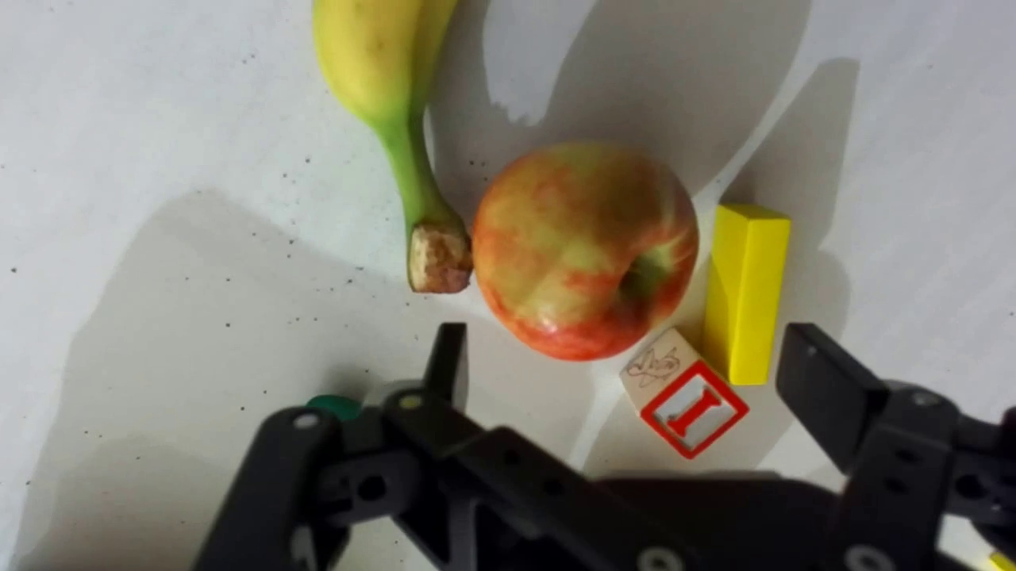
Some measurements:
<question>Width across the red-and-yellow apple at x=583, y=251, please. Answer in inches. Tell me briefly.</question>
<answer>Width-wise, the red-and-yellow apple at x=583, y=251 comes in at 2.6 inches.</answer>
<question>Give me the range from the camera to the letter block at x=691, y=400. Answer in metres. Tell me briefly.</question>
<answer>In this image, the depth of the letter block at x=691, y=400 is roughly 0.209 metres.</answer>
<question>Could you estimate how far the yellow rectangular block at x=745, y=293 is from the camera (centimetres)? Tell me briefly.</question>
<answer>In this image, the depth of the yellow rectangular block at x=745, y=293 is roughly 19.9 centimetres.</answer>
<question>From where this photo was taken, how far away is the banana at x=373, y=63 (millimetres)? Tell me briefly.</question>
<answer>The distance between the lens and the banana at x=373, y=63 is 166 millimetres.</answer>
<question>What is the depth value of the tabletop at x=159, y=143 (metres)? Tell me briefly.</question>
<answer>In this image, the depth of the tabletop at x=159, y=143 is roughly 0.198 metres.</answer>
